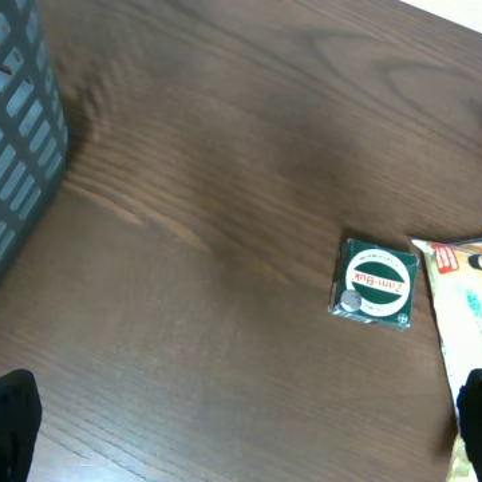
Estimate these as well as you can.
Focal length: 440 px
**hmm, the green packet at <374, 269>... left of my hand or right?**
Right.

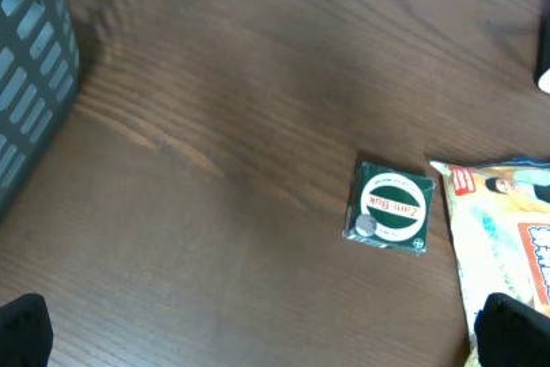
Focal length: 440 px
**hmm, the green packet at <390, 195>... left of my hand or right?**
Right.

